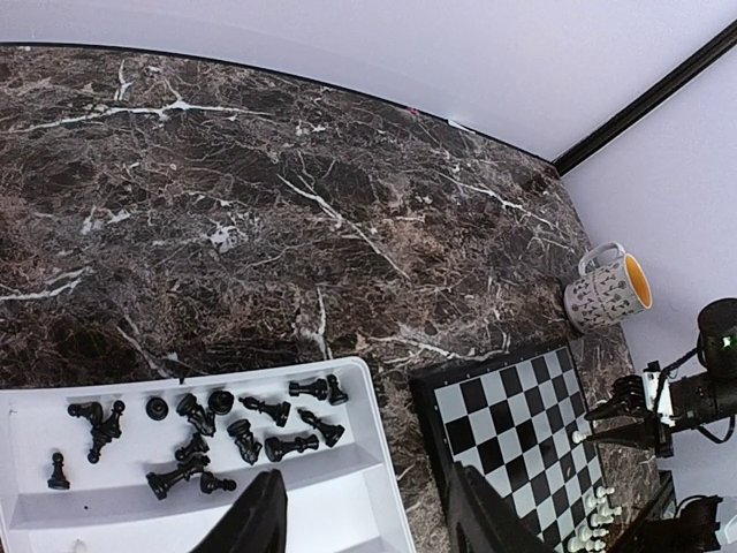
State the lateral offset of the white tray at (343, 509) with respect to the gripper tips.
1.5 centimetres to the left, approximately.
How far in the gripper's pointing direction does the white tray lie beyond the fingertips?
Close to 11.1 centimetres.
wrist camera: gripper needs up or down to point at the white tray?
Down.
